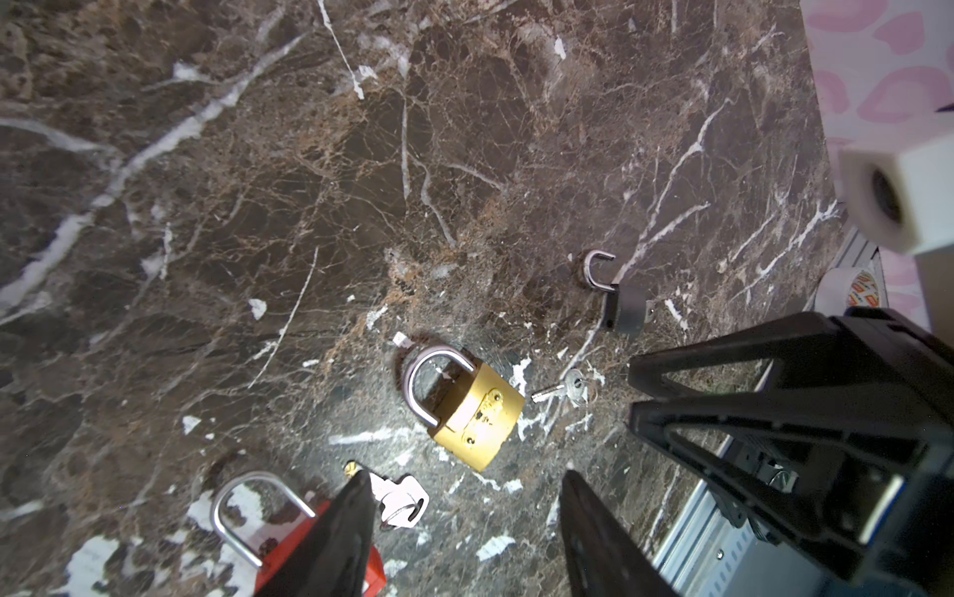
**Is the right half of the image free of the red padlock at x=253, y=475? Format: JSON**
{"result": "yes"}

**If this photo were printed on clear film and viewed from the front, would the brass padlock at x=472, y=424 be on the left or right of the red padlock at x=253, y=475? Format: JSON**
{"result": "right"}

